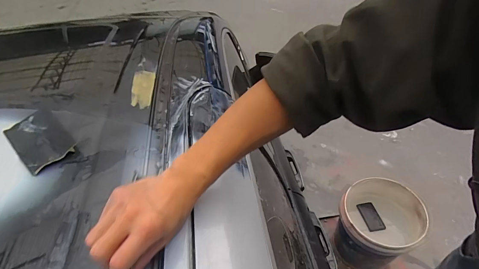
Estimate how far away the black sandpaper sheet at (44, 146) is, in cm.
44.5
